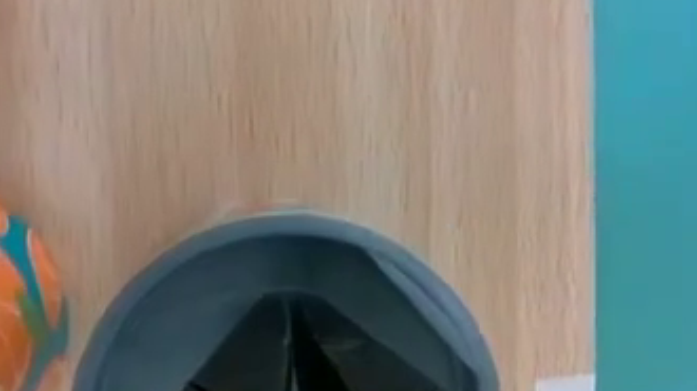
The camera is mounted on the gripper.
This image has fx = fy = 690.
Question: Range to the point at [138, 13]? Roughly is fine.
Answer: 15 cm

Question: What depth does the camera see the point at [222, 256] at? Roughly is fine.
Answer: 12 cm

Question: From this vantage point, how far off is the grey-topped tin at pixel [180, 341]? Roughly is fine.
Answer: 12 cm

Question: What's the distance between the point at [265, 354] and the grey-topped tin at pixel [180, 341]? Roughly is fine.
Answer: 4 cm

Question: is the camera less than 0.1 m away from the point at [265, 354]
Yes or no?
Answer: Yes

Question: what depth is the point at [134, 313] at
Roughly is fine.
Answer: 11 cm

